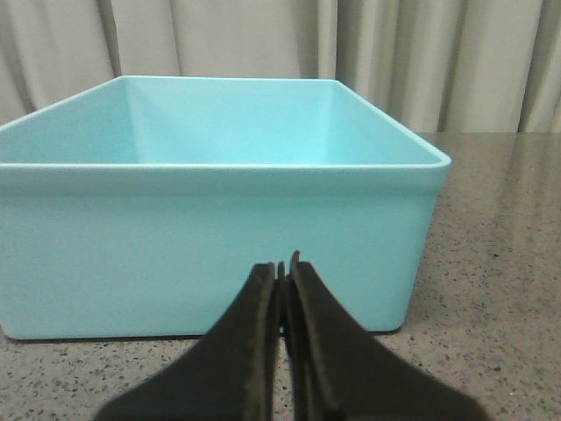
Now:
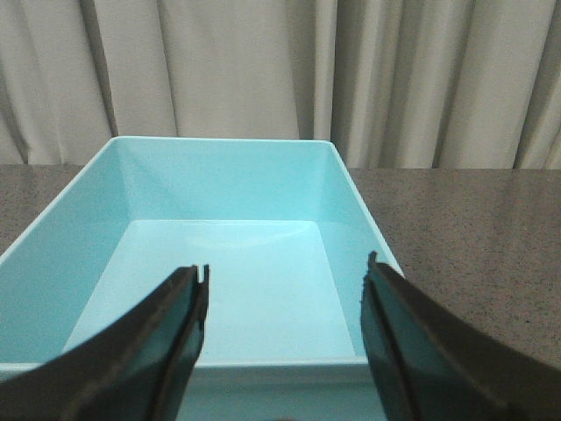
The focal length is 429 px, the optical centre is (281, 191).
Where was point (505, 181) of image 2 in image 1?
[510, 141]
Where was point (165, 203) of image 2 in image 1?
[172, 145]
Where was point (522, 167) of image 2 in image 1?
[527, 133]
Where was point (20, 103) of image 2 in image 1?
[29, 67]
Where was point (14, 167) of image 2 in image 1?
hidden
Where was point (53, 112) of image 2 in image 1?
[62, 74]
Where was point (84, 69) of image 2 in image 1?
[93, 30]
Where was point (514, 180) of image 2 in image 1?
[520, 140]
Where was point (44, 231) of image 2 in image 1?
[54, 120]
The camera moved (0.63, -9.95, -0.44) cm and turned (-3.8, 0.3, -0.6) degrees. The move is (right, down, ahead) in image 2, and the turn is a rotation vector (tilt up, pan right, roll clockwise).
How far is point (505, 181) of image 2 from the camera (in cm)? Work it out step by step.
In image 1: (510, 141)
Lens distortion: small
Without the rotation = (510, 141) rotated by (3.8, -0.3, 0.6) degrees = (510, 114)
Parallax in y = 114 - 181 = -67 px
Pixels from centre = 114 - 191 = -77 px
Depth = (focal length × move down - pixels from centre × move ahead) / parallax = (429 × (-9.95) - (-77) × (-0.44)) / (-67) = (-4268.55 - 33.88) / (-67) = -4302.43 / (-67) = 64.2 cm
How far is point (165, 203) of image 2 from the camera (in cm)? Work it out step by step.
In image 1: (172, 145)
Lens distortion: small
Without the rotation = (172, 145) rotated by (3.8, -0.3, 0.6) degrees = (169, 115)
Parallax in y = 115 - 203 = -88 px
Pixels from centre = 115 - 191 = -76 px
Depth = (focal length × move down - pixels from centre × move ahead) / parallax = (429 × (-9.95) - (-76) × (-0.44)) / (-88) = (-4268.55 - 33.44) / (-88) = -4301.99 / (-88) = 48.9 cm
